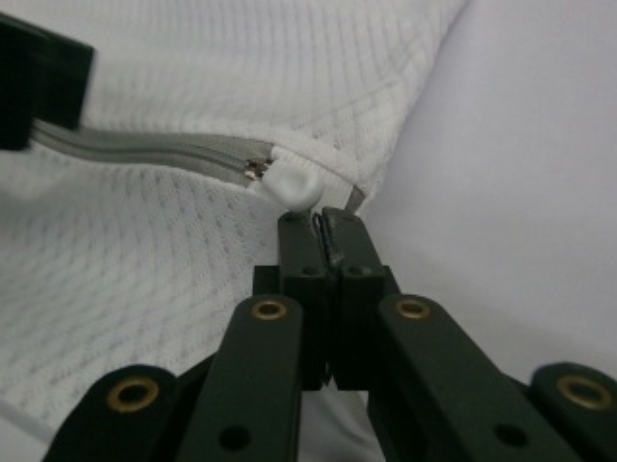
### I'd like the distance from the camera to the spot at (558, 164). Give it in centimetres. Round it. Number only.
14

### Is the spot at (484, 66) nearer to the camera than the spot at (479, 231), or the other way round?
spot at (479, 231)

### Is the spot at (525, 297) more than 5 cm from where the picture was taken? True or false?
true

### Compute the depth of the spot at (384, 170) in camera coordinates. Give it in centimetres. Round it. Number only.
13

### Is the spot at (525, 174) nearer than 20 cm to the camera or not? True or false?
true

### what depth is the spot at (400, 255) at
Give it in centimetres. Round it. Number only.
13

